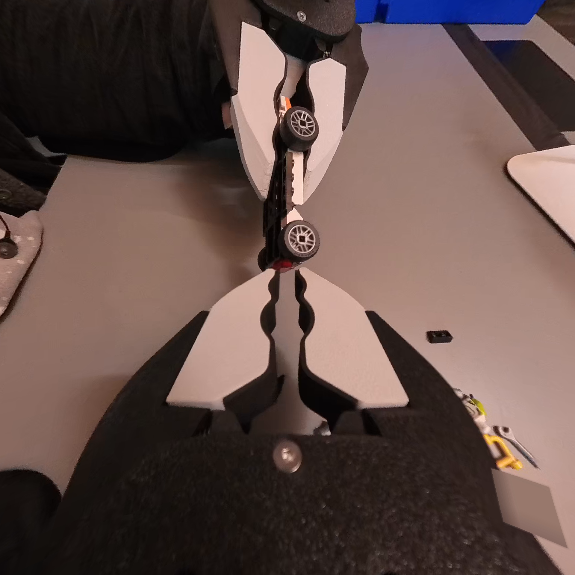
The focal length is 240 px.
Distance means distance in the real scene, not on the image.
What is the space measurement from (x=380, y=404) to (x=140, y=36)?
12.48 inches

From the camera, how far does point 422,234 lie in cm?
23.4

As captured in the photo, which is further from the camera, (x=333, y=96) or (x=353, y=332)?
(x=333, y=96)

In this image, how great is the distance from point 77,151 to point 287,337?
1.056 feet

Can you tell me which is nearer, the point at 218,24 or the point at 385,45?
the point at 218,24

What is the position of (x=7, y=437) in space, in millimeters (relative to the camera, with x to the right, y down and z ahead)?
(-185, 99, 159)

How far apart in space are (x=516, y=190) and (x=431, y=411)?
320 millimetres

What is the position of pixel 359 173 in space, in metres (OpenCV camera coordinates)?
(0.081, -0.129, 0.272)

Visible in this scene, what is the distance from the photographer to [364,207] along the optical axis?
0.250 meters

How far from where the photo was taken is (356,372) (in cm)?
7.2

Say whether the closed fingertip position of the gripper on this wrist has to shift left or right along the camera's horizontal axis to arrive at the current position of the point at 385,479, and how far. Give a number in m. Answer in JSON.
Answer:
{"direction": "right", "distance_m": 0.019}

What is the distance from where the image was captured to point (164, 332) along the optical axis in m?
0.191

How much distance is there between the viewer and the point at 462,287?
0.686 ft

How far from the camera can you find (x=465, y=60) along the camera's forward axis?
38.7 cm

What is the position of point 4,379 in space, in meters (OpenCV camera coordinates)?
(-0.205, 0.067, 0.175)

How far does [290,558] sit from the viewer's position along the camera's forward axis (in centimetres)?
3.8

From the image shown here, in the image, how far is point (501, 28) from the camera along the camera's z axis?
44.0 centimetres

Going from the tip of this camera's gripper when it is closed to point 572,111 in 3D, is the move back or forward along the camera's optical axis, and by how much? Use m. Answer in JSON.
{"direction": "forward", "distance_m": 0.182}

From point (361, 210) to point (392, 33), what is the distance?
42.5 cm

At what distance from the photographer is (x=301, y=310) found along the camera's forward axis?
10.3 centimetres

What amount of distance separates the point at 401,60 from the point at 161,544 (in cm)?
56.8

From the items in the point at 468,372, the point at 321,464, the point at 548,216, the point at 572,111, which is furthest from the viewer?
the point at 572,111

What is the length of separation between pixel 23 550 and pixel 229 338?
171mm

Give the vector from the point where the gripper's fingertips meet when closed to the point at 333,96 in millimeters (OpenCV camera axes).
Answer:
(29, -111, 8)

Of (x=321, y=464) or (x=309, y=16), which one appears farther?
(x=309, y=16)

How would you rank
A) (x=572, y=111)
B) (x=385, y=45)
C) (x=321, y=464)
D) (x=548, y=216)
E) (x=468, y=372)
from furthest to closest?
(x=385, y=45) → (x=572, y=111) → (x=548, y=216) → (x=468, y=372) → (x=321, y=464)

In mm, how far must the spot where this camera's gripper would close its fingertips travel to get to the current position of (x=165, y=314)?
117
